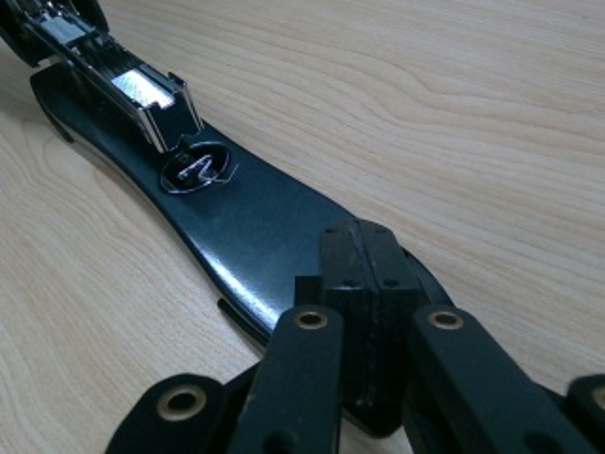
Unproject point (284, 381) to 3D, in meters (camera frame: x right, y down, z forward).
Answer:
(-0.002, 0.021, 0.057)

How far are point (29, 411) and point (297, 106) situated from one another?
0.155 metres

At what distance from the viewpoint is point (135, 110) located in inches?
5.68

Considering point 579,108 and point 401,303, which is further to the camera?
point 579,108

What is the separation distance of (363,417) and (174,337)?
0.071 metres

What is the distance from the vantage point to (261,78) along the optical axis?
218mm

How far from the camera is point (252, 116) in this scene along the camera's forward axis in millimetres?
197

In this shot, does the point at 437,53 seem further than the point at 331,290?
Yes

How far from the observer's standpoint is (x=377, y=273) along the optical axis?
8.1 centimetres

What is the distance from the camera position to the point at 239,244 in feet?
0.413

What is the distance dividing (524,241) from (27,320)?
6.67 inches

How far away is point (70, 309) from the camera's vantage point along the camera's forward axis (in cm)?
14.3

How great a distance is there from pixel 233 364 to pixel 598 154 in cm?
15.2

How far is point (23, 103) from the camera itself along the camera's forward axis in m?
0.235

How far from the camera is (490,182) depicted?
0.494ft

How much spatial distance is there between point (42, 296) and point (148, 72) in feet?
0.295

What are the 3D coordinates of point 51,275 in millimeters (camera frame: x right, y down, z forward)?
(-92, 18, 153)

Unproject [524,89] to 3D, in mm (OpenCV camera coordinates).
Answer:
(101, -62, 181)

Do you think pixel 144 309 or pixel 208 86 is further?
pixel 208 86

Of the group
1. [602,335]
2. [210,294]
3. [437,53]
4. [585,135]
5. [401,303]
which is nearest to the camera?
[401,303]

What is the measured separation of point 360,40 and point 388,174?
10.7 centimetres

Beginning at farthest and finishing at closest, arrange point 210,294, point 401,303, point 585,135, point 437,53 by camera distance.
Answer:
point 437,53 > point 585,135 > point 210,294 > point 401,303

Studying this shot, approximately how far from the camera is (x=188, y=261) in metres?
0.148
